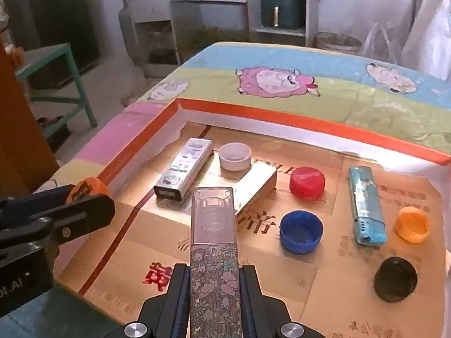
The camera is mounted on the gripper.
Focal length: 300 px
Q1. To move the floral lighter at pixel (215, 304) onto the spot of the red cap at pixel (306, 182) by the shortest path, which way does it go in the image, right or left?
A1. right

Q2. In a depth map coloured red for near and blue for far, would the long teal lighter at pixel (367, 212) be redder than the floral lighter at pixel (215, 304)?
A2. no

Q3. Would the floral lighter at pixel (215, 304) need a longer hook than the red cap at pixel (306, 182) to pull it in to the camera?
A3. no

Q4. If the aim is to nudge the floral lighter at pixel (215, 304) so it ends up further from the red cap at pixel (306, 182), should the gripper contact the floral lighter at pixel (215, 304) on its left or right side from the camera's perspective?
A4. right

